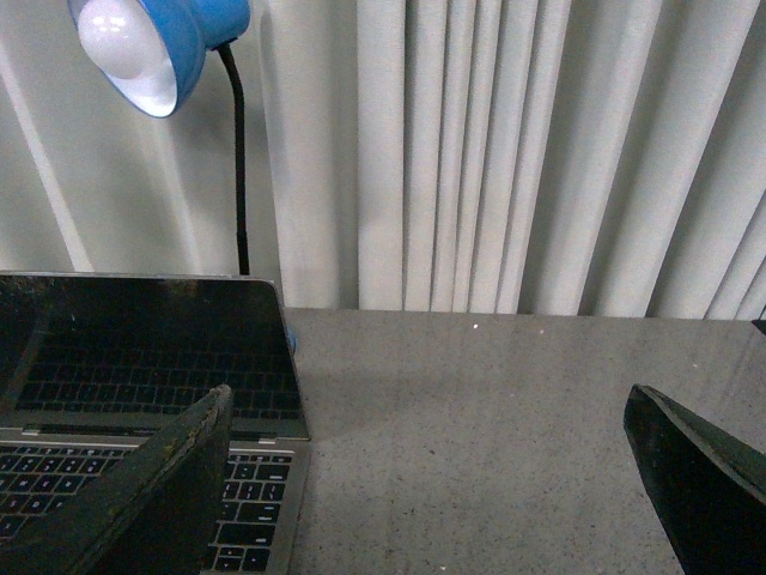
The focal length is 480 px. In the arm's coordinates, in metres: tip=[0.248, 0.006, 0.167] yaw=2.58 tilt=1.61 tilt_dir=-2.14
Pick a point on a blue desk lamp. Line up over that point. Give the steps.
Blue desk lamp: at (162, 47)
Where the gripper would land: below the picture
Error right in the picture ≈ -0.172 m
Error up in the picture ≈ 0.318 m
Picture right, in the arm's axes = (cos(yaw), sin(yaw)) = (cos(2.58), sin(2.58)) = (-0.846, 0.533)
Picture up, in the arm's axes = (-sin(yaw), cos(yaw)) = (-0.533, -0.846)
Move = error right × picture right + error up × picture up = -0.172 × (-0.846, 0.533) + 0.318 × (-0.533, -0.846) = (-0.024, -0.361) m
Goal = tip + move = (0.248, 0.006) + (-0.024, -0.361) = (0.224, -0.355) m
Distance to move = √((-0.024)² + (-0.361)²) = 0.362 m
Lined up before the move (within 0.02 m)? 0.362 ≥ 0.02, so no
